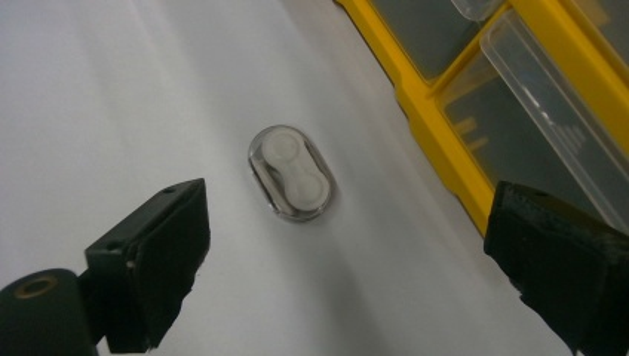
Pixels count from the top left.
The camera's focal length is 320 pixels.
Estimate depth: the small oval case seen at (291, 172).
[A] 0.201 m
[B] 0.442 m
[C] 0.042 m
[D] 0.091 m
A

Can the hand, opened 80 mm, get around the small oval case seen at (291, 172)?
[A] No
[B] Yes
B

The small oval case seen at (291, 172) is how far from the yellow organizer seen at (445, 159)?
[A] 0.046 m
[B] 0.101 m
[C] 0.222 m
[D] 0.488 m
B

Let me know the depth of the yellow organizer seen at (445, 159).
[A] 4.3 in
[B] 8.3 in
B

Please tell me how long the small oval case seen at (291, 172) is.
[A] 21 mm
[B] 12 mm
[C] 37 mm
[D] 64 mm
D

